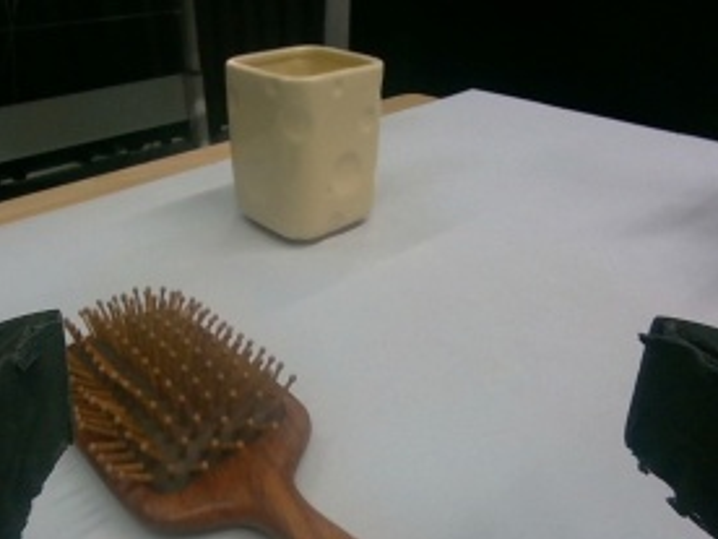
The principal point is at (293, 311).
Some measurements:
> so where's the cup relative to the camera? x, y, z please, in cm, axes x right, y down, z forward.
(0.7, -13.0, 32.5)
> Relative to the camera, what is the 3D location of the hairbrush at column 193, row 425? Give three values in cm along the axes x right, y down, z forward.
(-3.8, 4.3, 21.5)
